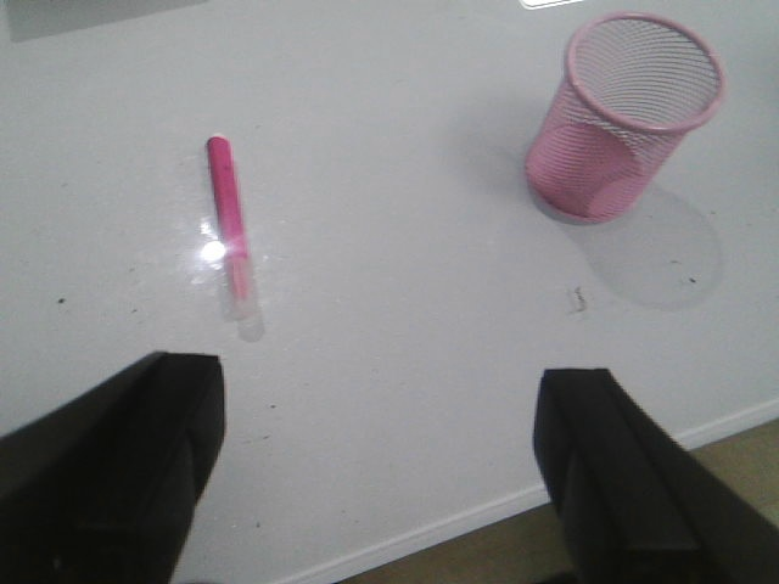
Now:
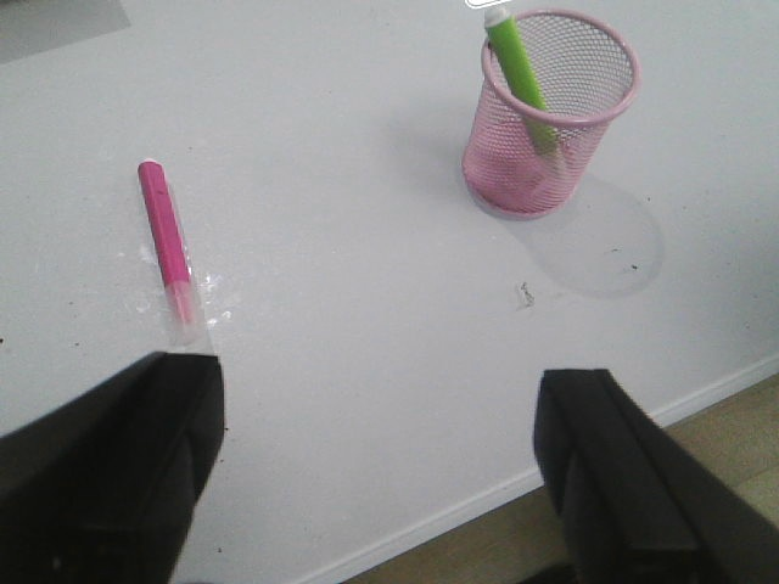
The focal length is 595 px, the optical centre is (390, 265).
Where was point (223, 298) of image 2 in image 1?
[278, 278]
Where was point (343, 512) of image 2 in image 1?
[382, 498]
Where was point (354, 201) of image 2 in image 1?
[413, 192]
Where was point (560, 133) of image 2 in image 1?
[634, 139]
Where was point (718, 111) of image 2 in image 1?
out of view
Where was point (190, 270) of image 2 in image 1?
[248, 247]
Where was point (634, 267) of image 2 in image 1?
[692, 280]
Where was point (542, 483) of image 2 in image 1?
hidden
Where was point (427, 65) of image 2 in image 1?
[496, 60]
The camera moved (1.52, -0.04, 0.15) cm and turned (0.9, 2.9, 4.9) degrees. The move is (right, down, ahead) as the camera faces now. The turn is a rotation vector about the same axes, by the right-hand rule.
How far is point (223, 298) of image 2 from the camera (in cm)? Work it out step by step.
Match in image 1: (278, 278)
Lens distortion: small
Corrected for the turn = (278, 278) rotated by (-0.9, -2.9, -4.9) degrees = (248, 298)
Disparity in x = 248 - 223 = 25 px
Pixels from centre = 248 - 390 = -142 px
Depth = (focal length * move right - pixels from centre * move ahead) / disparity = (595 * 1.52 - (-142) * 0.15) / 25 = (904.4 - (-21.3)) / 25 = 925.7 / 25 = 37.0 cm
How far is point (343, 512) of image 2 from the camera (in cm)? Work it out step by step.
Match in image 1: (382, 498)
Lens distortion: small
Corrected for the turn = (382, 498) rotated by (-0.9, -2.9, -4.9) degrees = (372, 510)
Disparity in x = 372 - 343 = 29 px
Pixels from centre = 372 - 390 = -18 px
Depth = (focal length * move right - pixels from centre * move ahead) / disparity = (595 * 1.52 - (-18) * 0.15) / 29 = (904.4 - (-2.7)) / 29 = 907.1 / 29 = 31.3 cm
